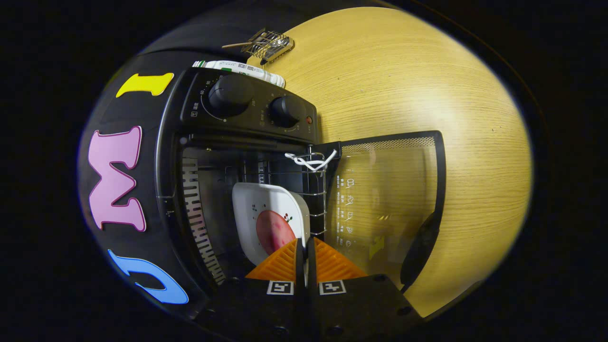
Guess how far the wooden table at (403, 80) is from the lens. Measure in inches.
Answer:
5.6
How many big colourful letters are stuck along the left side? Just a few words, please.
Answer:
Three letters
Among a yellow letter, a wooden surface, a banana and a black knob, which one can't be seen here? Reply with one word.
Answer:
Banana
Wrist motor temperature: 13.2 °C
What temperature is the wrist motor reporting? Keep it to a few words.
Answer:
13.2 °C
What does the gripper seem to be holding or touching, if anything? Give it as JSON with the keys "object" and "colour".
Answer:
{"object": "dish", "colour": "white with a red or pink centre"}
